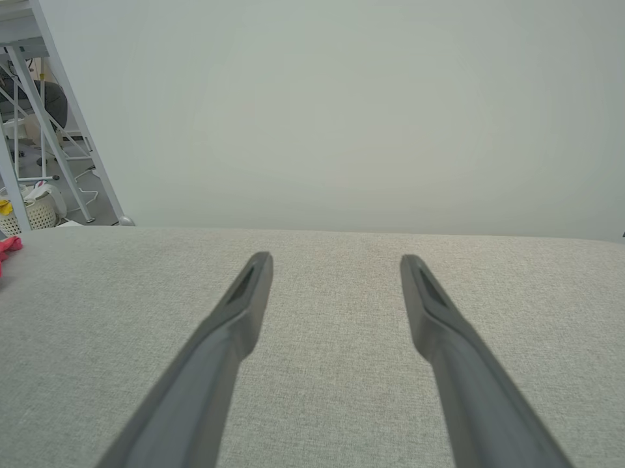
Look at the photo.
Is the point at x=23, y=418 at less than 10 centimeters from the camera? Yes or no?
No.
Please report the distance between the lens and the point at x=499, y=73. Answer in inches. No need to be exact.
18 inches.
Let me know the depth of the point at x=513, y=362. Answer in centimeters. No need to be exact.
25 centimeters.
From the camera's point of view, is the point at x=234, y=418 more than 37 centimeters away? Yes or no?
No.
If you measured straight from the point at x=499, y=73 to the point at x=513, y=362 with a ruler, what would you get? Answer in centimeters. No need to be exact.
42 centimeters.
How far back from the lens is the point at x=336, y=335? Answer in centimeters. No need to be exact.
28 centimeters.
